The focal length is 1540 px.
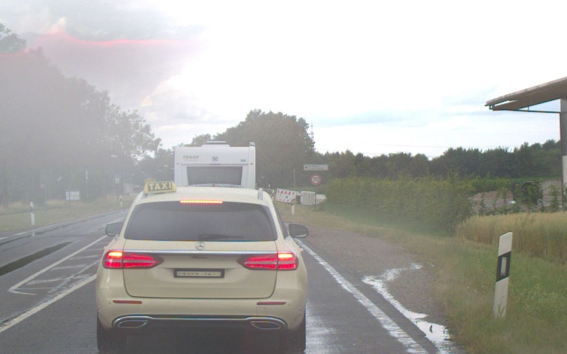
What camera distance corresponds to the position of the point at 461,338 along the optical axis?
1495 cm

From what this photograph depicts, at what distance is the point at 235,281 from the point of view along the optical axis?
12.5 metres

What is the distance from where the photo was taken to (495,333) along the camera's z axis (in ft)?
45.9

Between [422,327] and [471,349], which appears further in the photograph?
[422,327]

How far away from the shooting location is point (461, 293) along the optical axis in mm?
18919

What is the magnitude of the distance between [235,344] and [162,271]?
0.84 metres

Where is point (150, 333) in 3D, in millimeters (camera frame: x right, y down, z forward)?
(-1075, 1259, 12410)

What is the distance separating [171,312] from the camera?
12393mm

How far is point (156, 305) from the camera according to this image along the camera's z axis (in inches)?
485

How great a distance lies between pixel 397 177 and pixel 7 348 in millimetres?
62520

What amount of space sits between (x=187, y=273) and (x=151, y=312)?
435 millimetres

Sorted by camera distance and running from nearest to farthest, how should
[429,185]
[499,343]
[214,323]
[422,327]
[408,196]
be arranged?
1. [214,323]
2. [499,343]
3. [422,327]
4. [429,185]
5. [408,196]

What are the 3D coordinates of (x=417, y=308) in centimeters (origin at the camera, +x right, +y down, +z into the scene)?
(158, 153, 1815)

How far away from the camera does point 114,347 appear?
12383 millimetres

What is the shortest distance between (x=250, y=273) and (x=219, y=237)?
39cm

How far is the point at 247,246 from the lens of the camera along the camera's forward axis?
12536 millimetres

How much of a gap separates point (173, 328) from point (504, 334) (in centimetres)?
316

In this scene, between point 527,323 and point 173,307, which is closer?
point 173,307

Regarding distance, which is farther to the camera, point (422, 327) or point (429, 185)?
point (429, 185)

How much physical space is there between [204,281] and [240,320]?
0.44 m

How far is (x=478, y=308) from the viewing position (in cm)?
1602

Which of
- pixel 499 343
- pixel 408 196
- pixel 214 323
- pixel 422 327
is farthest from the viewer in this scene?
pixel 408 196

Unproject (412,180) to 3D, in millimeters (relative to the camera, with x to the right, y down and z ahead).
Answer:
(5686, 166, 68103)
